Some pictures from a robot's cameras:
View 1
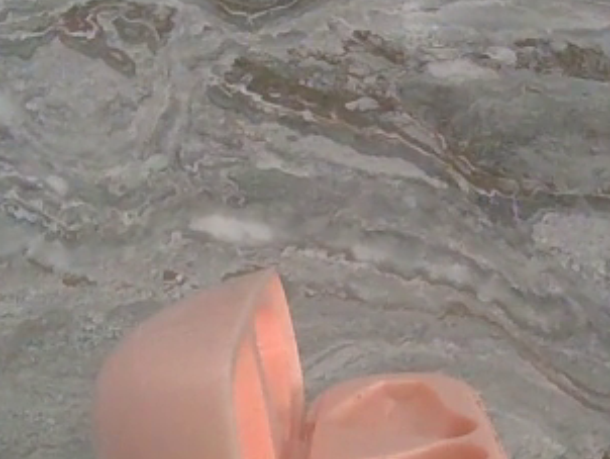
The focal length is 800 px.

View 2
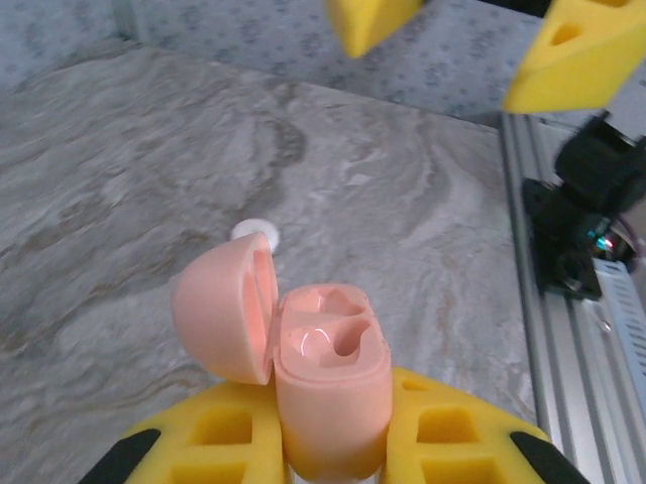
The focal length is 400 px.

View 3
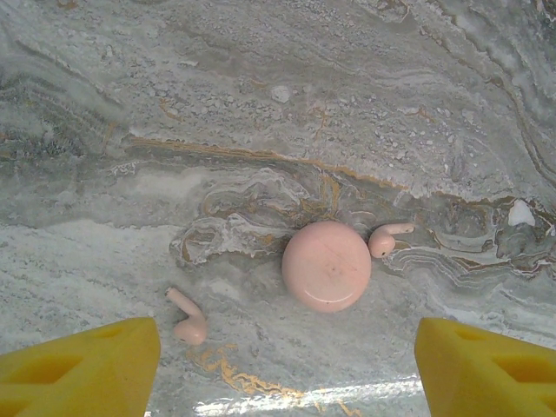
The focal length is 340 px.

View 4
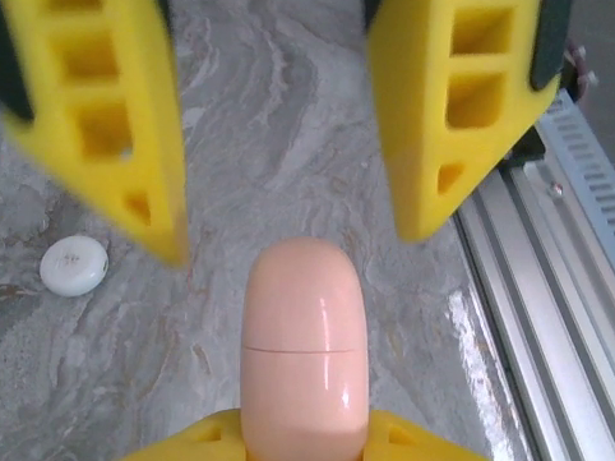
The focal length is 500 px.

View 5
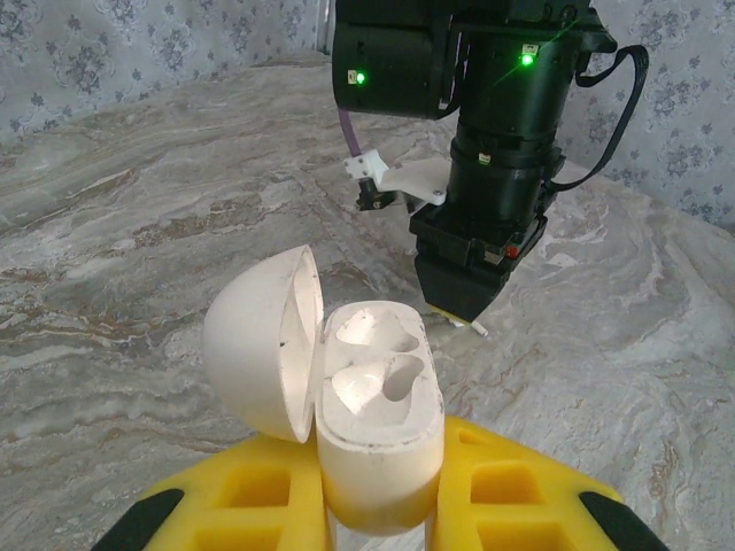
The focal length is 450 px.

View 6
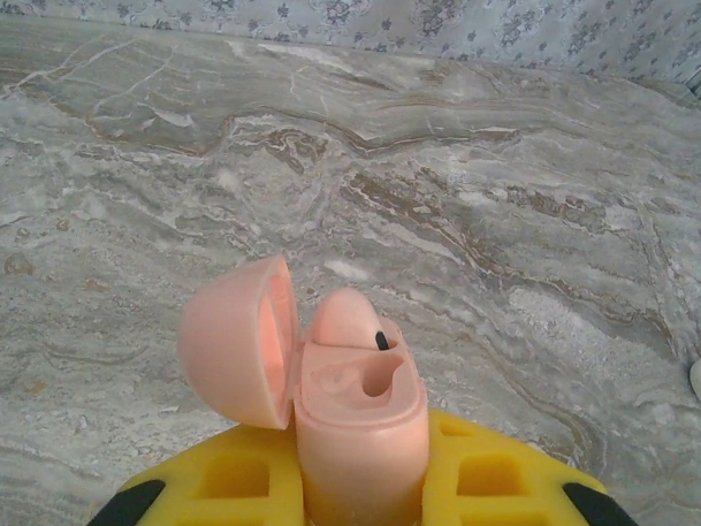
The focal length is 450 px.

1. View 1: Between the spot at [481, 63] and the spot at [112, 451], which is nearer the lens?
The spot at [112, 451], it seems.
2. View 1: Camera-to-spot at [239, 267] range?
Roughly 32.3 centimetres.
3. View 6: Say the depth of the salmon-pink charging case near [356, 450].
It's 5.9 centimetres away.
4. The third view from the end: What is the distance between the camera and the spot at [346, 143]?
44.2 centimetres.
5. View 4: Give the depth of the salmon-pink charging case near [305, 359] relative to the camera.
The camera is 7.2 centimetres from the salmon-pink charging case near [305, 359].
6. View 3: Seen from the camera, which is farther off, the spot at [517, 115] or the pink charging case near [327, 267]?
The spot at [517, 115] is farther.
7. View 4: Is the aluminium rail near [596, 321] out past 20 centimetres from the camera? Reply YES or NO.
YES
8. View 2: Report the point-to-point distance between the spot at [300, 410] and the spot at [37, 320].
I'd say 37.1 centimetres.
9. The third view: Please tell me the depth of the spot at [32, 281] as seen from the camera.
Maybe 16.9 centimetres.
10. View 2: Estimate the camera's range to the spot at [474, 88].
Estimated at 70.3 centimetres.
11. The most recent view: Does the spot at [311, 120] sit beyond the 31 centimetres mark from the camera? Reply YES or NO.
YES
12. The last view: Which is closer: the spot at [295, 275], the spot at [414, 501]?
The spot at [414, 501] is closer to the camera.
